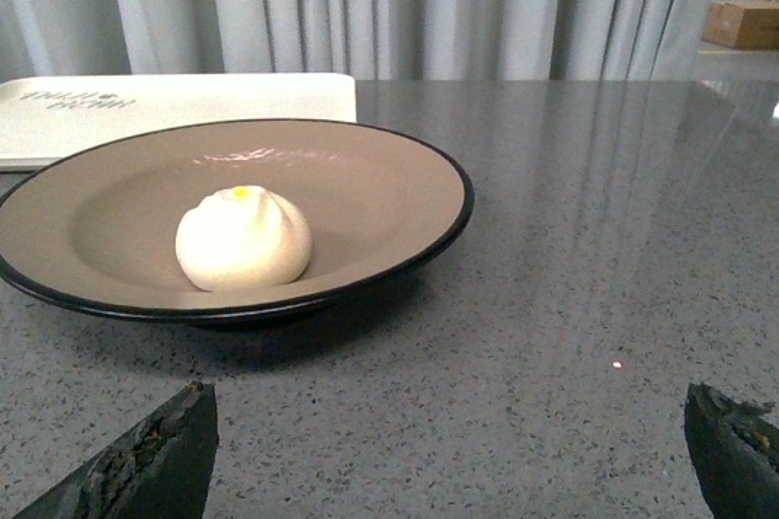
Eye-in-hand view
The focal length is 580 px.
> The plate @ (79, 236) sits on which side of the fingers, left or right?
left
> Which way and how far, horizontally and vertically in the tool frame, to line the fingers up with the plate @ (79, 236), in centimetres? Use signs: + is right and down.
(-16.0, 5.5)
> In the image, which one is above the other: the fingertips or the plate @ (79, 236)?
the plate @ (79, 236)
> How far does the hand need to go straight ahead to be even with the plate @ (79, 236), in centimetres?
17.4
